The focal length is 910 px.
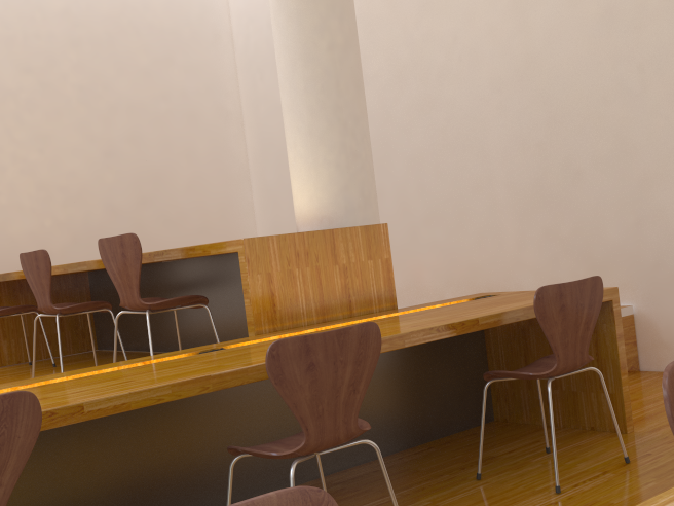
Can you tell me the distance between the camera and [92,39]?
714cm

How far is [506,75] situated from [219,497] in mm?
3411

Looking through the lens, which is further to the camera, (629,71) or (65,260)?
(65,260)

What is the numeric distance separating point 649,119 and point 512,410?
186 centimetres

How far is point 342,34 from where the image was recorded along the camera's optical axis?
4.48 metres

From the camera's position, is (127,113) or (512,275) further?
(127,113)

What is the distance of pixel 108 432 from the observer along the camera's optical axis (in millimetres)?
3082

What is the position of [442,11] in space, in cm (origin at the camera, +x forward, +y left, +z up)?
(603, -70, 159)

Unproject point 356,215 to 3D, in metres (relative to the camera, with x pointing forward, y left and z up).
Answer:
(4.46, -0.09, 0.18)

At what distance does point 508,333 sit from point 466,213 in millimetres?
1976

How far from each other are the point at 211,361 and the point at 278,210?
4.91 metres

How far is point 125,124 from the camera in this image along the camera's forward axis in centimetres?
726

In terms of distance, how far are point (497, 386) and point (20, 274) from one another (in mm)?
2927

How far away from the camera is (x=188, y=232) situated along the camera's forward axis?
7545 millimetres

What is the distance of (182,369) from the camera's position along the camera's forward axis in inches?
106

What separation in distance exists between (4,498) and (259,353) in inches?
43.6

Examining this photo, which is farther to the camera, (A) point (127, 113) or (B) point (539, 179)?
(A) point (127, 113)

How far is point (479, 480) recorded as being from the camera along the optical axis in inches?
130

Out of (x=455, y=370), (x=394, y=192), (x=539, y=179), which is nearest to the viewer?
(x=455, y=370)

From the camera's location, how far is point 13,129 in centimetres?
671

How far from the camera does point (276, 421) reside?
3511 millimetres

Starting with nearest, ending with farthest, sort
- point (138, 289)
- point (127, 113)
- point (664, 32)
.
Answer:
1. point (138, 289)
2. point (664, 32)
3. point (127, 113)

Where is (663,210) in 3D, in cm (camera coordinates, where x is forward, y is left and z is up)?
(492, -177, 23)
